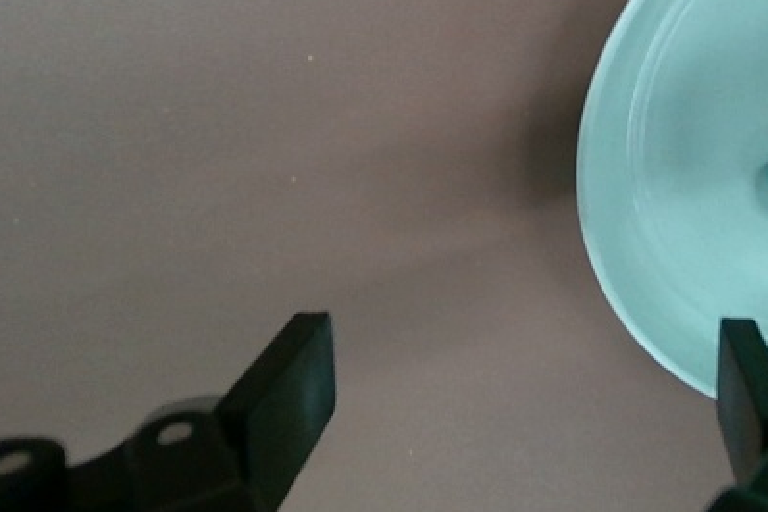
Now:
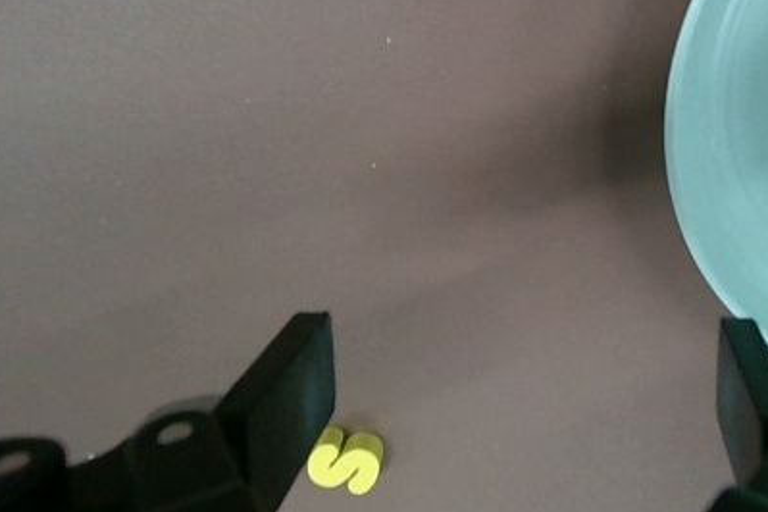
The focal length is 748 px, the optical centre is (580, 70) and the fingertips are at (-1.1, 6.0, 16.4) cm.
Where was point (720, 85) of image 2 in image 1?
[639, 117]
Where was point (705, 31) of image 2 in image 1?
[625, 62]
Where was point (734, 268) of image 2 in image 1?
[640, 293]
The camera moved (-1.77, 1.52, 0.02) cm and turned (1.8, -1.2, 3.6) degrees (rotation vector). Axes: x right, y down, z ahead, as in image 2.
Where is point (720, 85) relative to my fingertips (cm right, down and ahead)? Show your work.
Match in image 1: (639, 117)
Lens distortion: small
Without the rotation = (639, 117) rotated by (-1.8, 1.2, -3.6) degrees = (659, 136)
Parallax in x = 659 - 720 = -61 px
Pixels from centre = 659 - 580 = 79 px
Depth = (focal length × move right - pixels from centre × move ahead) / parallax = (748 × (-1.77) - 79 × 0.02) / (-61) = (-1323.96 - 1.58) / (-61) = -1325.54 / (-61) = 21.7 cm
Right of the camera = (x - centre x) × depth / focal length = (720 - 580) × 21.7 / 748 = 4.1 cm
Down from the camera = (y - centre y) × depth / focal length = (85 - 70) × 21.7 / 748 = 0.4 cm
From the fingertips = (right, down, depth) - fingertips = (4.1, 0.4, 21.7) - (-1.1, 6.0, 16.4) = (5.2, -5.6, 5.3) cm
If I closed now, would that point be between the fingertips? no
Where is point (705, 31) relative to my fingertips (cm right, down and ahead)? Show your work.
Match in image 1: (625, 62)
Lens distortion: small
Without the rotation = (625, 62) rotated by (-1.8, 1.2, -3.6) degrees = (641, 82)
Parallax in x = 641 - 705 = -64 px
Pixels from centre = 641 - 580 = 61 px
Depth = (focal length × move right - pixels from centre × move ahead) / parallax = (748 × (-1.77) - 61 × 0.02) / (-64) = (-1323.96 - 1.22) / (-64) = -1325.18 / (-64) = 20.7 cm
Right of the camera = (x - centre x) × depth / focal length = (705 - 580) × 20.7 / 748 = 3.5 cm
Down from the camera = (y - centre y) × depth / focal length = (31 - 70) × 20.7 / 748 = -1.1 cm
From the fingertips = (right, down, depth) - fingertips = (3.5, -1.1, 20.7) - (-1.1, 6.0, 16.4) = (4.6, -7.1, 4.3) cm
If I closed now, would that point be between the fingertips? no
